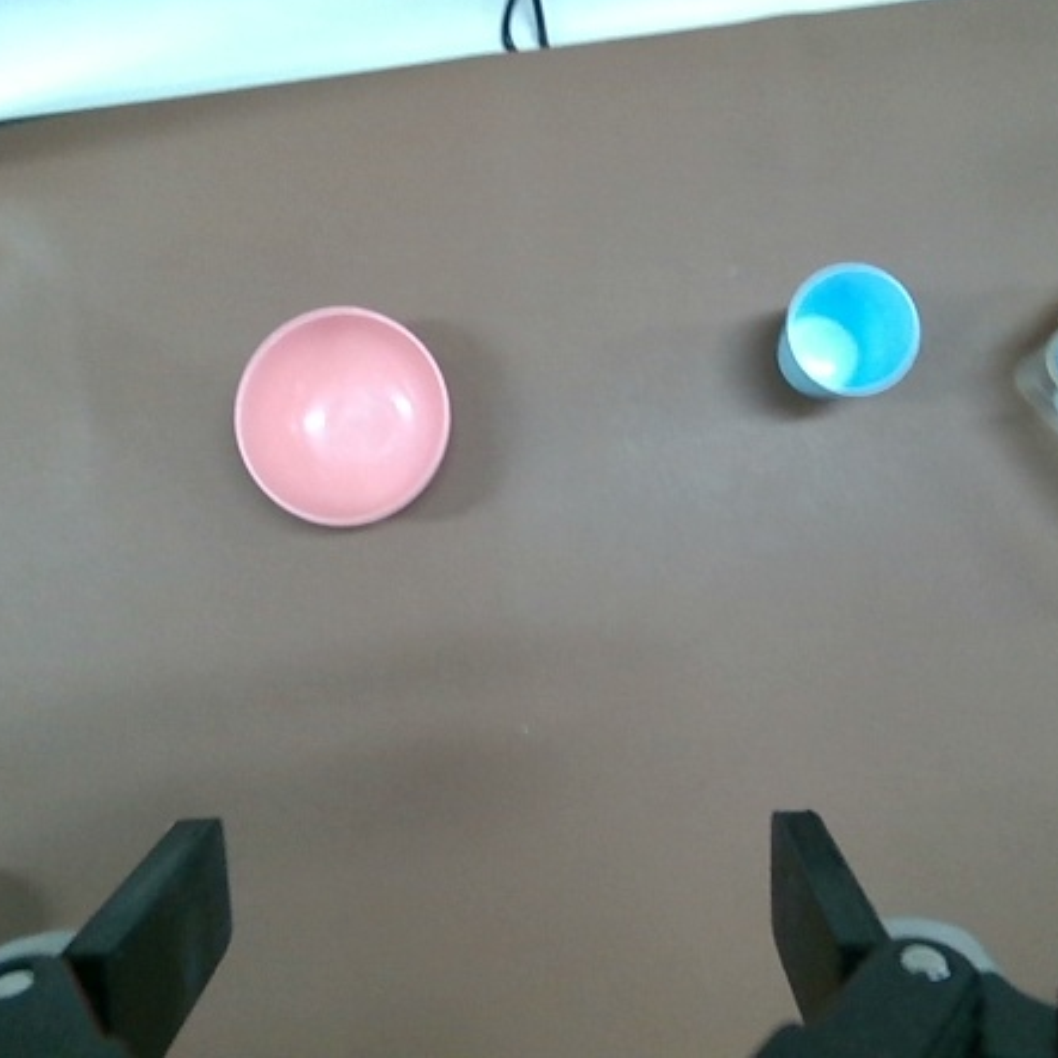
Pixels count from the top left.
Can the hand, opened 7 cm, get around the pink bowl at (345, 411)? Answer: no
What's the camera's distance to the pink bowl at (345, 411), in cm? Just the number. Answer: 60.9
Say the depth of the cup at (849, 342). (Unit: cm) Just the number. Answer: 60.6
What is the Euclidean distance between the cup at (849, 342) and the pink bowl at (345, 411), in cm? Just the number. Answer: 33.4
